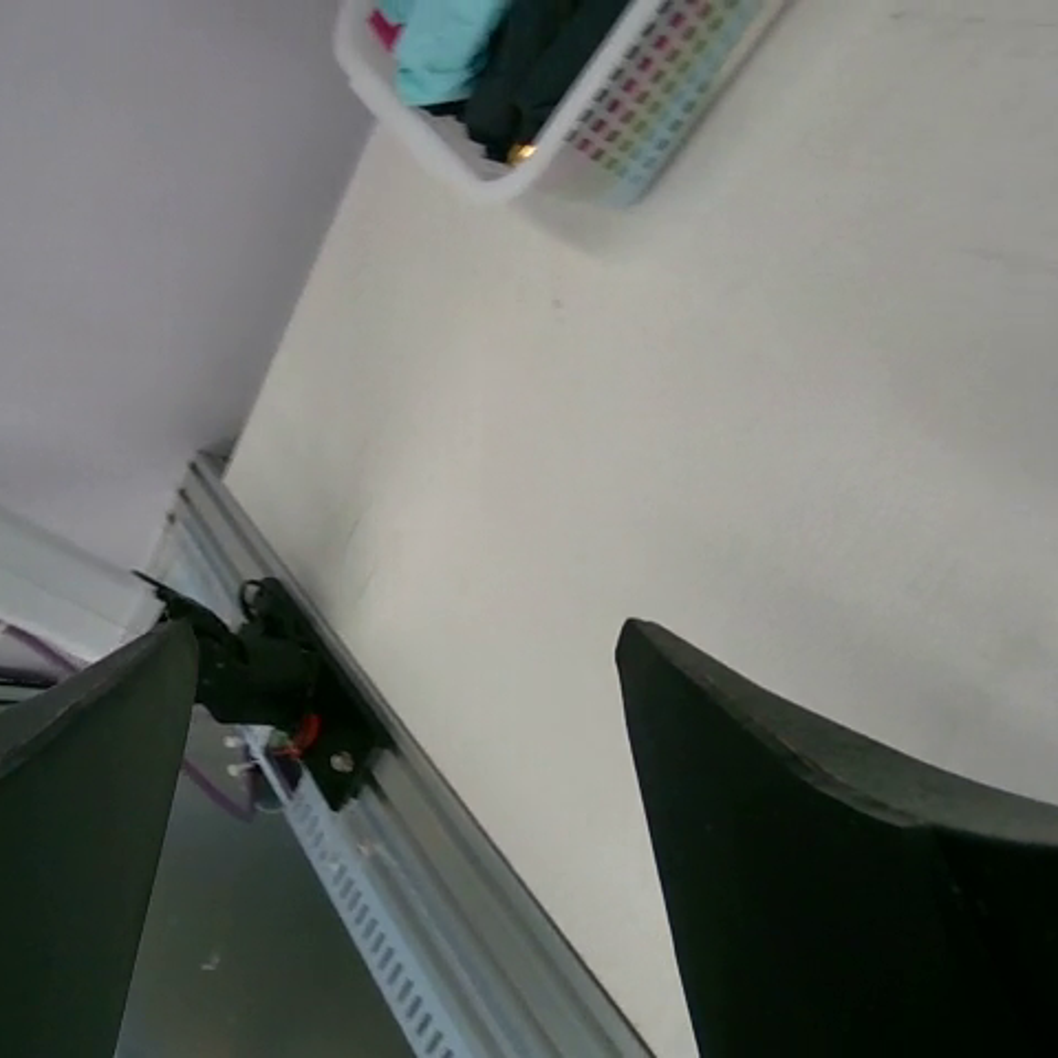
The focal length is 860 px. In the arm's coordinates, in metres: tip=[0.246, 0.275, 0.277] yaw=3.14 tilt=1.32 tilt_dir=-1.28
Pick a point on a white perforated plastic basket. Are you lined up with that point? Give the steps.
White perforated plastic basket: pixel (653, 113)
Spot straight below the gripper: (943, 726)
Offset right in the image ≈ -0.061 m
Offset up in the image ≈ 0.296 m
Image right, in the arm's axes = (cos(yaw), sin(yaw)) = (cos(3.14), sin(3.14)) = (-1.000, 0.002)
Image up, in the arm's axes = (-sin(yaw), cos(yaw)) = (-0.002, -1.000)
Move = offset right × image right + offset up × image up = -0.061 × (-1.000, 0.002) + 0.296 × (-0.002, -1.000) = (0.060, -0.296) m
Goal = tip + move = (0.246, 0.275) + (0.060, -0.296) = (0.306, -0.021) m
Distance to move = √(0.060² + (-0.296)²) = 0.302 m
Lined up (within 0.02 m)? 0.302 ≥ 0.02, so no
